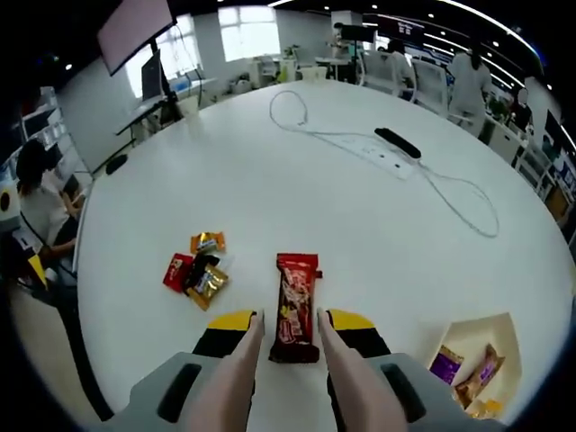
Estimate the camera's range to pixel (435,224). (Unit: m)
Around 0.202 meters.
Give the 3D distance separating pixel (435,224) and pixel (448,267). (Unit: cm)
Around 6.4 centimeters.
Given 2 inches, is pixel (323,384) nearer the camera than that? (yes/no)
No.
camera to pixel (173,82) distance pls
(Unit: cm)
Around 261.8 centimeters.
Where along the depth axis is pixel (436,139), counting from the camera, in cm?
Around 35.5 centimeters.
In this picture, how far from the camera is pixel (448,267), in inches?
Around 6.4 inches.
